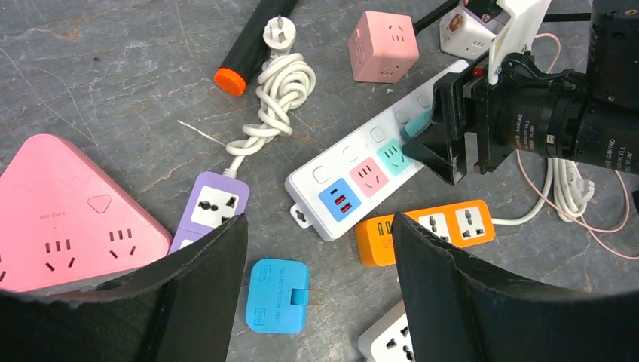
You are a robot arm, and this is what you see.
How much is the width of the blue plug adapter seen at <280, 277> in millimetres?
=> 56 mm
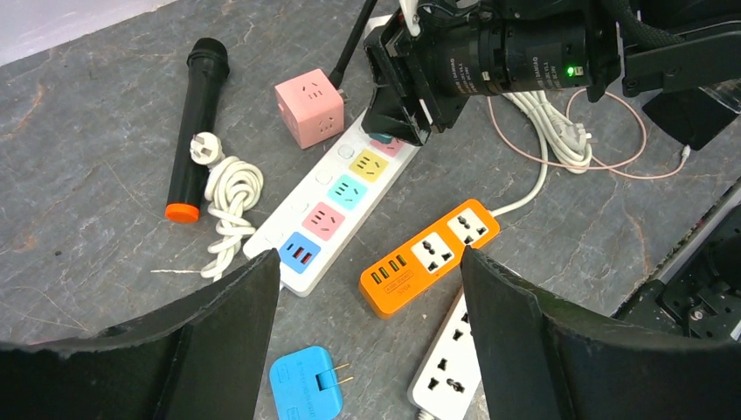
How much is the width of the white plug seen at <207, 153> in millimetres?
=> 33 mm
